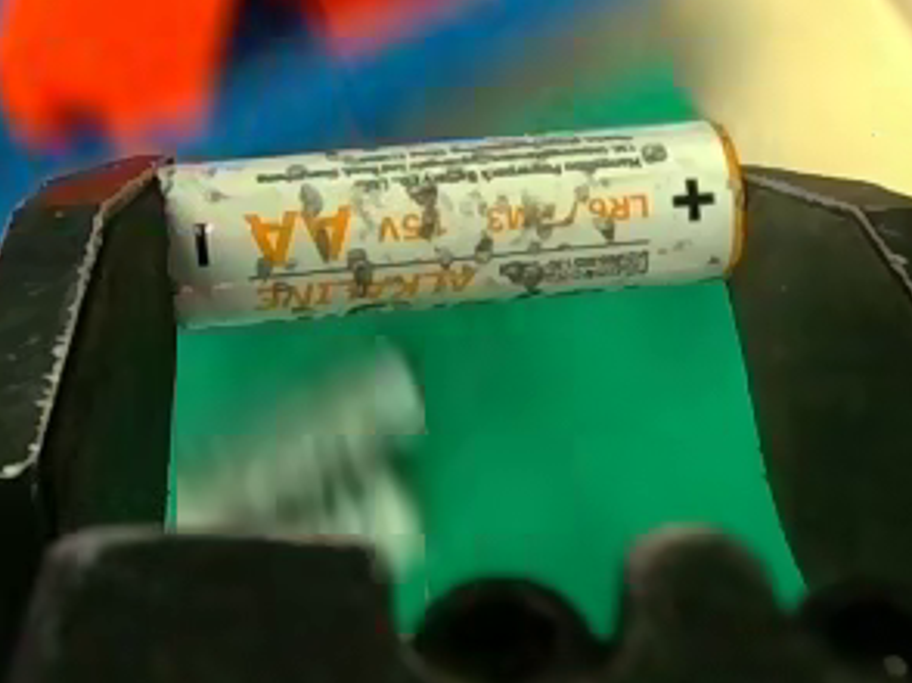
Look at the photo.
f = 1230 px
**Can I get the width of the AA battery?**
13 mm

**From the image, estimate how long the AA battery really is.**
47 mm or so.

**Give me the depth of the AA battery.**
Its depth is about 97 mm.

